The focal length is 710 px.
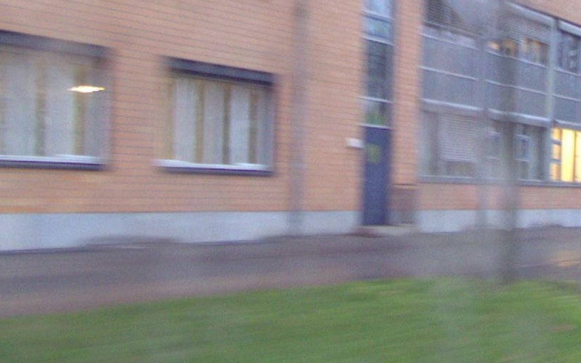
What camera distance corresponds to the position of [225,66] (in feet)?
46.3

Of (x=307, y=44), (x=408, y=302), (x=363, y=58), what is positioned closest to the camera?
(x=408, y=302)

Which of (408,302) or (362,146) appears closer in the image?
(408,302)

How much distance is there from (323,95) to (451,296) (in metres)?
8.30

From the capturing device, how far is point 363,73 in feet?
59.8

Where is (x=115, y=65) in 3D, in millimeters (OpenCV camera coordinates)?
(-3040, -1943, 12607)

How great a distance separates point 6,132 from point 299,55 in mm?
6117

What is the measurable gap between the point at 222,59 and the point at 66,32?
10.2 ft

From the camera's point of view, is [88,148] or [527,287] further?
[88,148]

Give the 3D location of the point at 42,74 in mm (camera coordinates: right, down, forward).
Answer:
(-4225, -1755, 12392)

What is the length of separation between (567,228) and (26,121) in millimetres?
15151

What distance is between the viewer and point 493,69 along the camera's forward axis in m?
20.3

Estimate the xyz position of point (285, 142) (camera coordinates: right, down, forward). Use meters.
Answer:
(-0.09, -0.80, 15.12)

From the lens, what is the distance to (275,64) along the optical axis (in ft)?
48.7

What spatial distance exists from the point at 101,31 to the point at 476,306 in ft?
26.6

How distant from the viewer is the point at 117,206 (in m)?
12.7

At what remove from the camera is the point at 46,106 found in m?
12.5

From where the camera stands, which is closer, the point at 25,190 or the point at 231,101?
the point at 25,190

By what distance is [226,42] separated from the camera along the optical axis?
14.1m

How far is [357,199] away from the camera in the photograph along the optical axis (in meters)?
16.5

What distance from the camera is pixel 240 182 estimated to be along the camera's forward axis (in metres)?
14.4

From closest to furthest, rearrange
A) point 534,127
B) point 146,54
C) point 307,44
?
1. point 146,54
2. point 307,44
3. point 534,127

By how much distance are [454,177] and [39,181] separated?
11061mm
